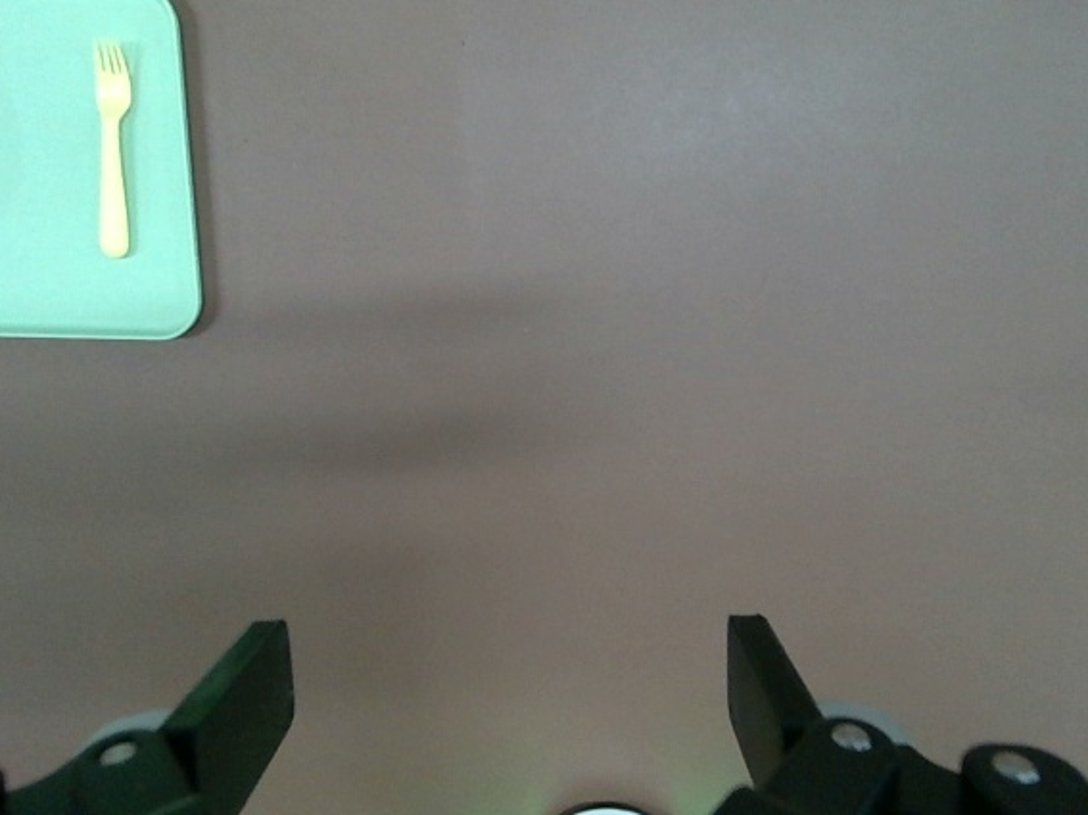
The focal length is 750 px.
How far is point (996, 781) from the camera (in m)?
0.092
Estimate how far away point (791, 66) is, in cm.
53.1
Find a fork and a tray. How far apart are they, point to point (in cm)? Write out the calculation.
Fork: pixel (116, 154), depth ≈ 55.8 cm
Tray: pixel (27, 269), depth ≈ 58.3 cm
Difference across the image ≈ 12.0 cm
Depth difference = 58.3 - 55.8 = 2.5 cm
Straight-line distance = sqrt(difference across the image^2 + depth difference^2) = sqrt(12.0^2 + 2.5^2) = 12.3 cm
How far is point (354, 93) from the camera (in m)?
0.546
